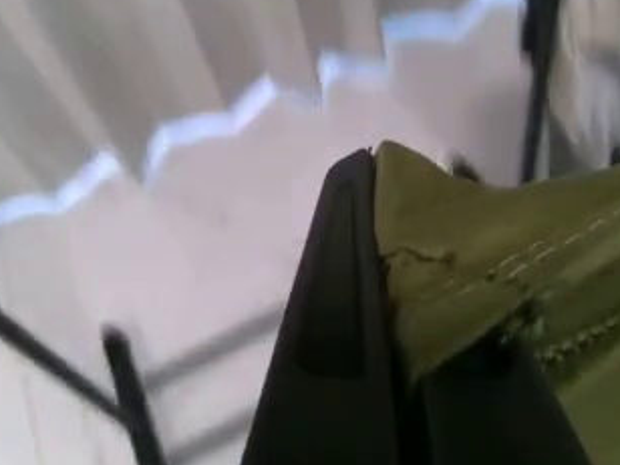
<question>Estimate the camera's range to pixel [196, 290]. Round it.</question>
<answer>~1.2 metres</answer>
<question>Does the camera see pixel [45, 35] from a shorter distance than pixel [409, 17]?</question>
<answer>yep</answer>
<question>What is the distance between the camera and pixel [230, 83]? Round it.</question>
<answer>~1.4 metres</answer>
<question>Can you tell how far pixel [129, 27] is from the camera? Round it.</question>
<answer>~1.2 metres</answer>
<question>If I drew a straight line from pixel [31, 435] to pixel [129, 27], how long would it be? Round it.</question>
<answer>~0.7 metres</answer>
